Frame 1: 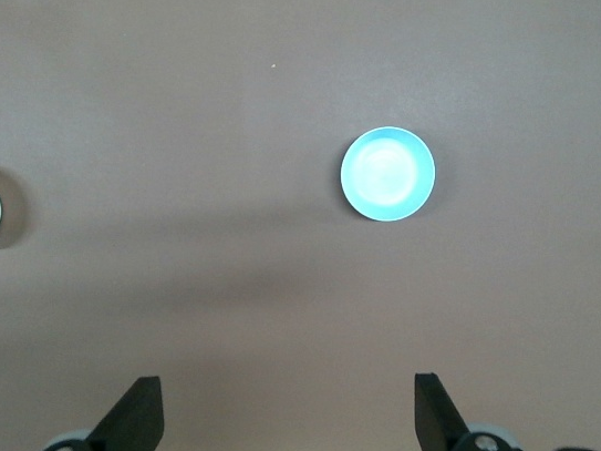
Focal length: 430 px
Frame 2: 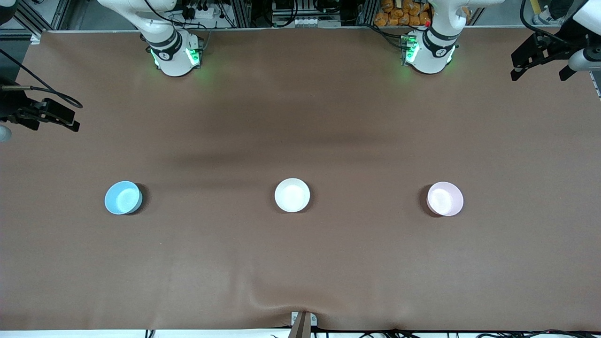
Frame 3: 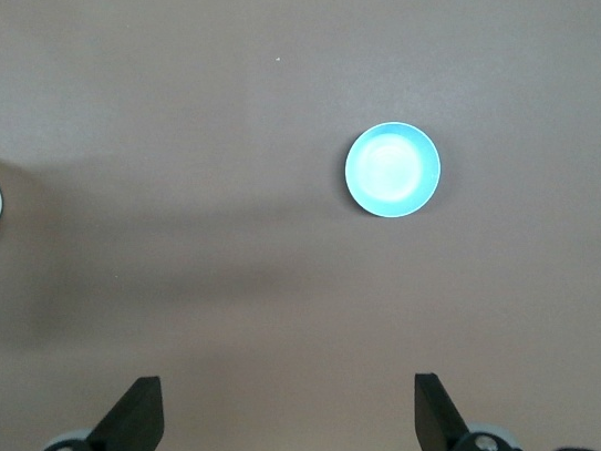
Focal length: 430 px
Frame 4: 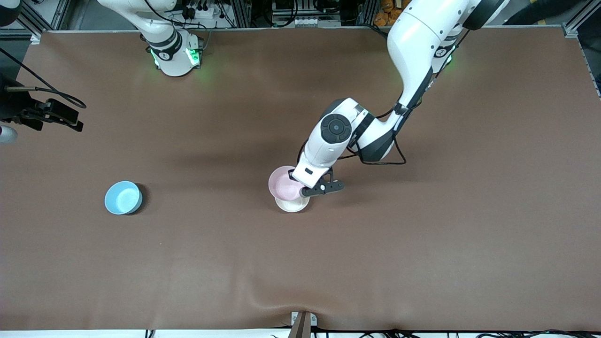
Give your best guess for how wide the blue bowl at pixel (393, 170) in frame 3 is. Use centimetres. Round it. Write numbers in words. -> Twelve centimetres.
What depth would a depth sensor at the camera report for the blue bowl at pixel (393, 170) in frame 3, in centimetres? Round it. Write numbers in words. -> Fifty-seven centimetres.
